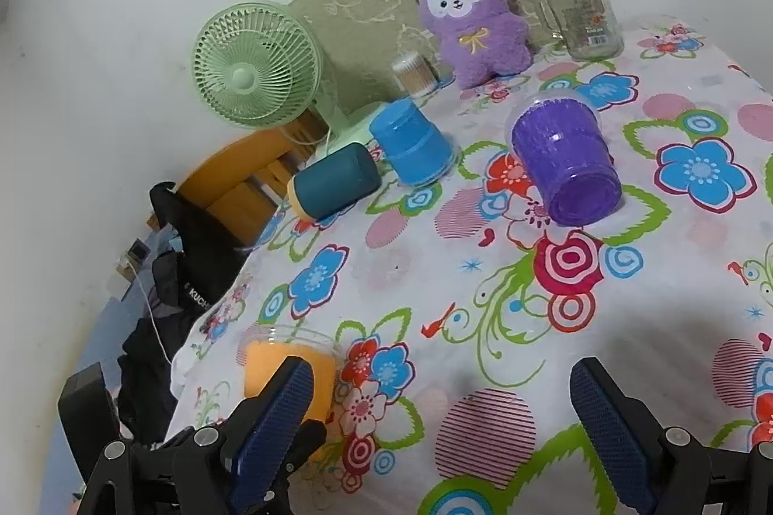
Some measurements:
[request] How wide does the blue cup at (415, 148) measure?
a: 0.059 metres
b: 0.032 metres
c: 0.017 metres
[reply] a
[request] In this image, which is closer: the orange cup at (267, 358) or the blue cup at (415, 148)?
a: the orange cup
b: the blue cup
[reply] a
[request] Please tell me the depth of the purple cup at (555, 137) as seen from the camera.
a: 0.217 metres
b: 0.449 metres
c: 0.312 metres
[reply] a
